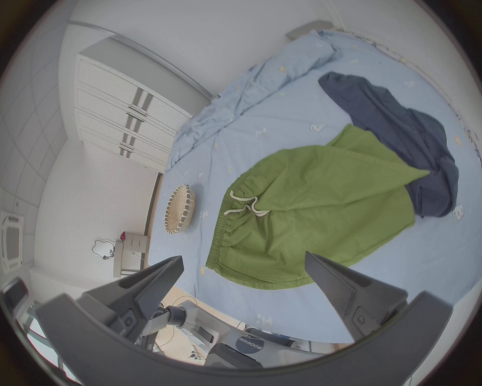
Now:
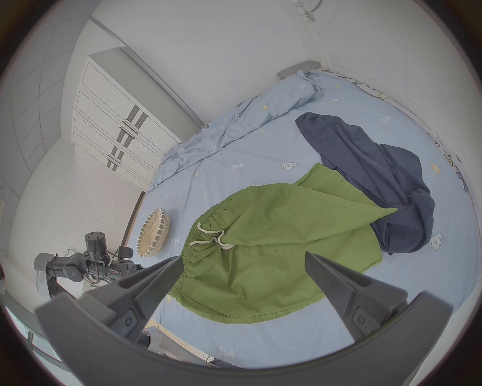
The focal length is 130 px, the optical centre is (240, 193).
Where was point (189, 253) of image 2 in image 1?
[224, 222]
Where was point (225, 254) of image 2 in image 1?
[260, 221]
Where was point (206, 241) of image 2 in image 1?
[240, 209]
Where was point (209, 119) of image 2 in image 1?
[219, 90]
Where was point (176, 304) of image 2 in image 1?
[213, 276]
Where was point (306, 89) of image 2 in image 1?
[324, 49]
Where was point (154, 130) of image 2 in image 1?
[162, 109]
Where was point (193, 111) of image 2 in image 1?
[200, 84]
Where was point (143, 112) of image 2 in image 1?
[148, 93]
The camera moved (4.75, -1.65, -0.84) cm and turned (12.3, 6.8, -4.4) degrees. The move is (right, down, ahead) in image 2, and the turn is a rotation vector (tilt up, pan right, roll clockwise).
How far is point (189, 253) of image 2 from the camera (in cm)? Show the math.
In image 1: (224, 222)
Lens distortion: too large to triangulate
Depth ≈ 32.2 cm
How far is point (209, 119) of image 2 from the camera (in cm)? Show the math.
In image 1: (219, 90)
Lens distortion: too large to triangulate
Depth ≈ 159.1 cm
